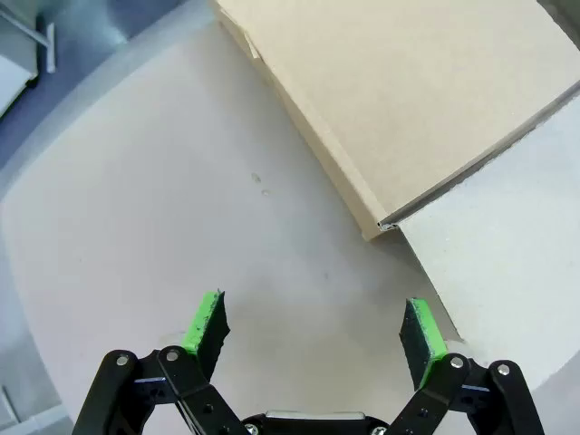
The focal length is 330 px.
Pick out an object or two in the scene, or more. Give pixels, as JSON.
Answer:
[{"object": "box", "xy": [435, 101]}]

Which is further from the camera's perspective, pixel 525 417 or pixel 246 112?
pixel 246 112

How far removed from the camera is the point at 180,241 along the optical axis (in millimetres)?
259

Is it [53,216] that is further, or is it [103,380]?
[53,216]

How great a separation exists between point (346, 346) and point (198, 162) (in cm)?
19.3

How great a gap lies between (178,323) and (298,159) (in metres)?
0.17

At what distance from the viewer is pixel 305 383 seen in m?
0.24

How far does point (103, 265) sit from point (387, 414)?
0.916ft

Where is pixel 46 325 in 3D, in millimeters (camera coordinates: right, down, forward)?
(-273, 100, 274)

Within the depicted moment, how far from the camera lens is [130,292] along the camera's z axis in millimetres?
261

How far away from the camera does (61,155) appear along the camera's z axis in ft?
0.95

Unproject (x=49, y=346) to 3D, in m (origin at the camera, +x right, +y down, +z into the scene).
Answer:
(-0.272, 0.124, 0.272)

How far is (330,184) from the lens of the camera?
0.826 ft

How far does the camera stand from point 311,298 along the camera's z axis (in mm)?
243

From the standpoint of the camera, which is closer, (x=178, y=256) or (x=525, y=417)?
(x=525, y=417)

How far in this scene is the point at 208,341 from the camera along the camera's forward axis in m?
0.12

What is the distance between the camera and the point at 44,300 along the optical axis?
27.7 cm

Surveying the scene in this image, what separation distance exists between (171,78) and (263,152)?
0.13m
